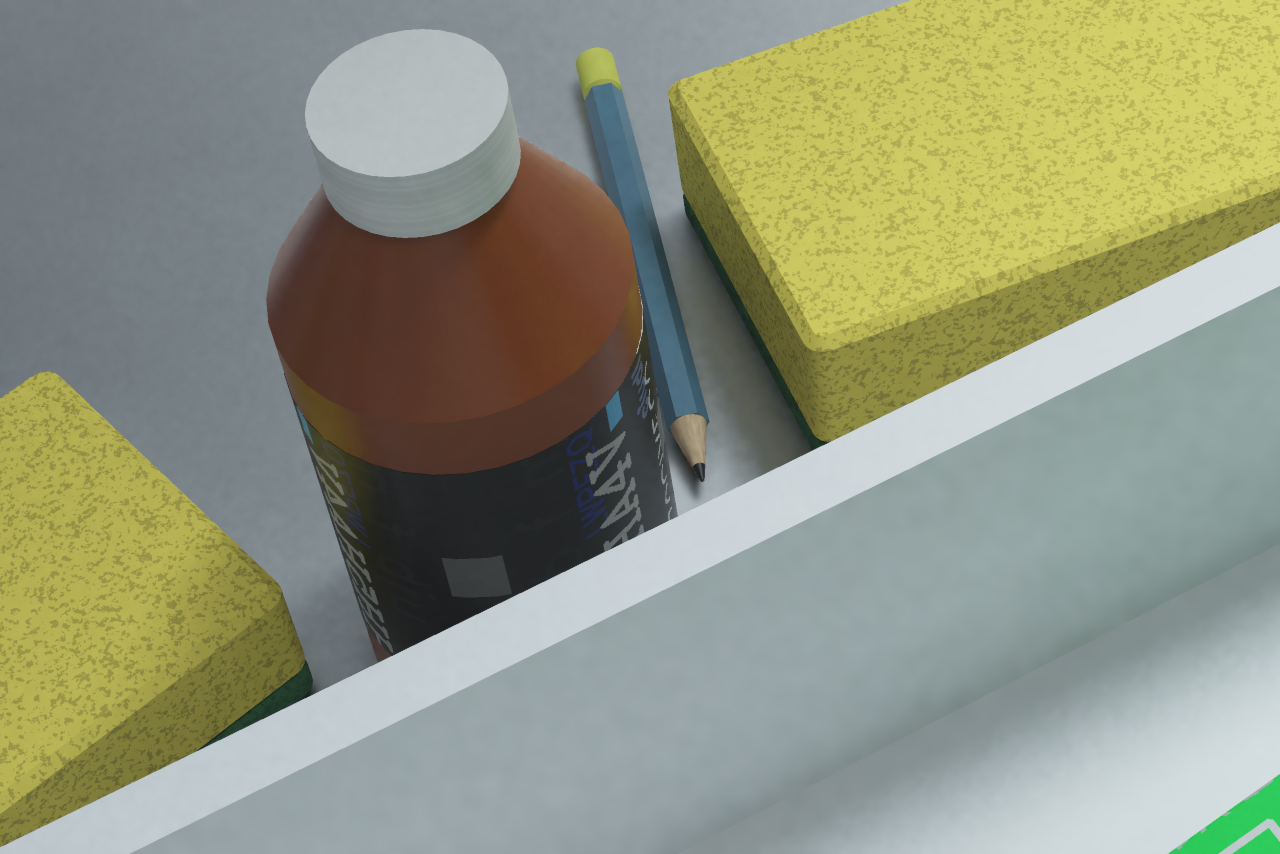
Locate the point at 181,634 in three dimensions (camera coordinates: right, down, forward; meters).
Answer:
(-0.077, 0.035, 0.498)

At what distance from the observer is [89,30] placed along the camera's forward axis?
638 millimetres

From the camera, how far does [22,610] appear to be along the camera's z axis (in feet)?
1.655

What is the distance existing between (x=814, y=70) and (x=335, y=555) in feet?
0.418

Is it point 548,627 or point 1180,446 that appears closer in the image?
point 548,627

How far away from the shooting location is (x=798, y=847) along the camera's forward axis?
1.609ft

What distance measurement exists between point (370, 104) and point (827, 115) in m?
0.139

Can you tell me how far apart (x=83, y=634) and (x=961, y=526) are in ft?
0.492

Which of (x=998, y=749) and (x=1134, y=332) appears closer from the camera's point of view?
(x=1134, y=332)

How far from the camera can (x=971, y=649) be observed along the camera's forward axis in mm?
492

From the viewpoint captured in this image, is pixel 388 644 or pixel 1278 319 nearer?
pixel 1278 319

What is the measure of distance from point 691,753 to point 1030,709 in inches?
2.57

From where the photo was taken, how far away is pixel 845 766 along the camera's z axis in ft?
1.636

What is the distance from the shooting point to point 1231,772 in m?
0.490

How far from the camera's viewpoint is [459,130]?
42.6cm

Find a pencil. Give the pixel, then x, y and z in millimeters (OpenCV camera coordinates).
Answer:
(648, 255), at (2, -33, 570)

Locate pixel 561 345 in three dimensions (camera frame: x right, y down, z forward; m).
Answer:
(-0.012, -0.012, 0.445)

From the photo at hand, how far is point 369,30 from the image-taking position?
2.061 ft
